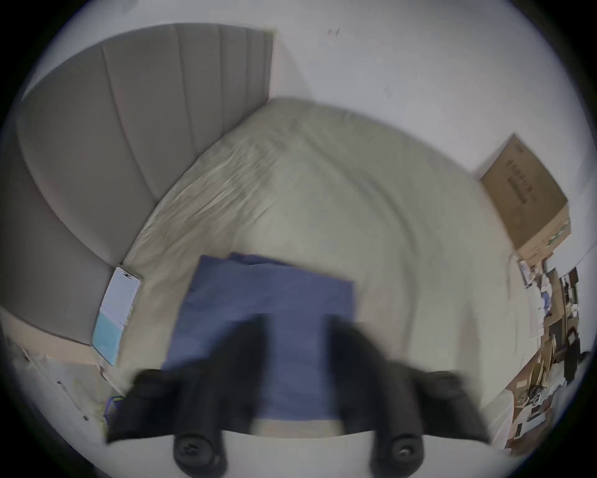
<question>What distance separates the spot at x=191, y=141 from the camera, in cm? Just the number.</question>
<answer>32.7</answer>
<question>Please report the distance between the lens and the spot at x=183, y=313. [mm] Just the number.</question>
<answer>192</answer>
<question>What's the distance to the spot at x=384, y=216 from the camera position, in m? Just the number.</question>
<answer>0.349</answer>
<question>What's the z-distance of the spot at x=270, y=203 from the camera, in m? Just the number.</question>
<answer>0.319</answer>
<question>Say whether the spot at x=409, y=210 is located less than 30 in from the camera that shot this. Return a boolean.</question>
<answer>True</answer>
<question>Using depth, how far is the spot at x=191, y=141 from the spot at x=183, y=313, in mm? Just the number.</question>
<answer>371</answer>
